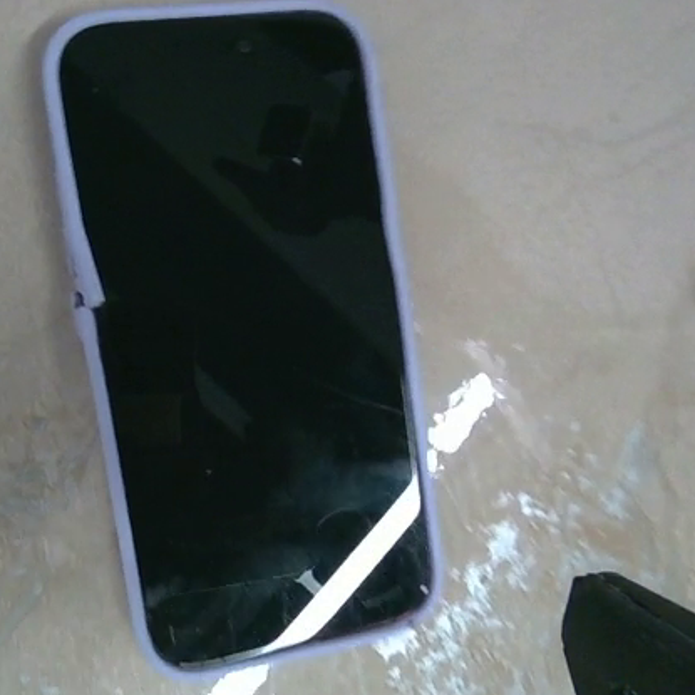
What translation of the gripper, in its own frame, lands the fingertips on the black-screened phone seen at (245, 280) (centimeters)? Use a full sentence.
The arm brings its fingertips to the black-screened phone by translating the gripper 0.4 cm to the left, 2.8 cm up and 7.2 cm forward.
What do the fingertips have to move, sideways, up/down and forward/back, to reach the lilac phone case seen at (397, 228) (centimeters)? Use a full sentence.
Relative to the gripper's fingertips, the lilac phone case is positioned 3.2 cm to the right, 3.7 cm up and 8.3 cm forward.
